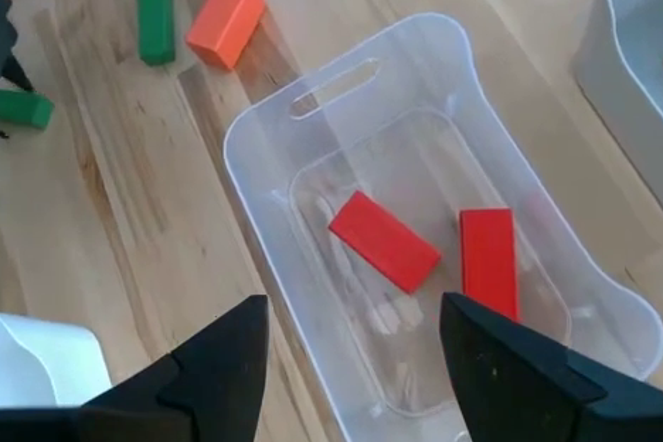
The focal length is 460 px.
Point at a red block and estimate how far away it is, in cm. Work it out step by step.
Pixel: (366, 225)
Edge pixels: (343, 208), (427, 276)
Apparent size = √((427 − 343)² + (276 − 208)²) = 108 px
Actual size ≈ 6.1 cm
Distance = focal length × actual size / apparent size = 460 × 6.1 / 108 = 26.0 cm
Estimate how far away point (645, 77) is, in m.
0.275
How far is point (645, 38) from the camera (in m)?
0.279
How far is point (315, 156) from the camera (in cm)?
31.7
